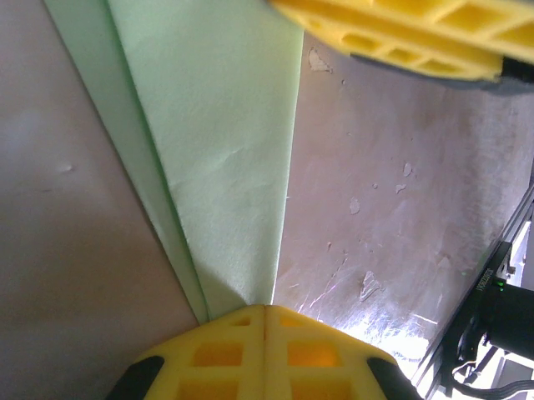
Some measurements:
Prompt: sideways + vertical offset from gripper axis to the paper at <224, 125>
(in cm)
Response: 0.9 left, 5.5 up

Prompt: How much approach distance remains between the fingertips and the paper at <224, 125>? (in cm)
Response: 0.7

